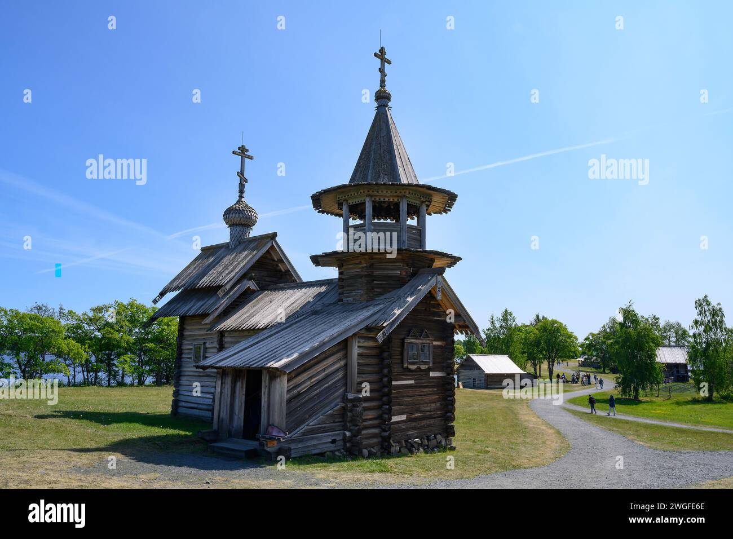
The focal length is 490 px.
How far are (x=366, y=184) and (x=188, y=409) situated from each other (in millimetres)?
15515

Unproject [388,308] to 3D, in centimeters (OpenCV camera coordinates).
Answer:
(80, 142, 1808)

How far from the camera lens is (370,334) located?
17891 millimetres

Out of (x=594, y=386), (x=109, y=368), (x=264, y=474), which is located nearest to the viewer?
(x=264, y=474)

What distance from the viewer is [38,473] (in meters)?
11.3

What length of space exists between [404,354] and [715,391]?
165 feet

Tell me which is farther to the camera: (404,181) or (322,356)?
(404,181)

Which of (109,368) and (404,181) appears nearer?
(404,181)

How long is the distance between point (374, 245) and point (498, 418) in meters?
20.0

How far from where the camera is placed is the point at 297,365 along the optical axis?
15.5 meters

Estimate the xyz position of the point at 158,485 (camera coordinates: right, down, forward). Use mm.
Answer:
(-4538, 4710, 10719)

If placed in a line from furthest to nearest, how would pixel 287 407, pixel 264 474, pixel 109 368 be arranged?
1. pixel 109 368
2. pixel 287 407
3. pixel 264 474

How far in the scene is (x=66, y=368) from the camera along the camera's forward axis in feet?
172

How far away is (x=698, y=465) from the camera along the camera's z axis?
54.4ft

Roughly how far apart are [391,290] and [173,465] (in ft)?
33.3

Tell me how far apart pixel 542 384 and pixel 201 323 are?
61.5 m

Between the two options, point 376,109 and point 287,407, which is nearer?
point 287,407

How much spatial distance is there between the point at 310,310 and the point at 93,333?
155 feet

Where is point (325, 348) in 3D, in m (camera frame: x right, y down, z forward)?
(-1.37, 2.61, 16.31)

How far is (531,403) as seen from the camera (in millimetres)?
47219

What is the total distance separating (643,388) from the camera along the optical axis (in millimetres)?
51250

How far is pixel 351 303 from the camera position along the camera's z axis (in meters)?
20.4

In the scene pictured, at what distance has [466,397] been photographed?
5109 centimetres
